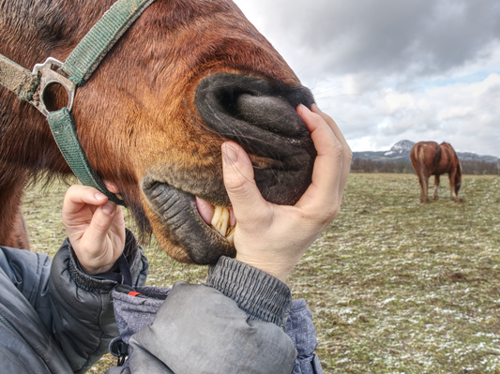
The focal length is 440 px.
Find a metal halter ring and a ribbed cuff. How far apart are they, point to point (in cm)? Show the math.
Metal halter ring: pixel (51, 80), depth: about 44.7 cm
Ribbed cuff: pixel (251, 291), depth: about 36.2 cm
Gap in the image plane: about 28.2 cm
Depth gap = 44.7 - 36.2 = 8.5 cm
Distance = sqrt(gap in the image plane^2 + depth gap^2) = sqrt(28.2^2 + 8.5^2) = 29.5 cm
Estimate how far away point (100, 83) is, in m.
0.441
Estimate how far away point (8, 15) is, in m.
0.451
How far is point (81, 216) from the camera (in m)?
0.537
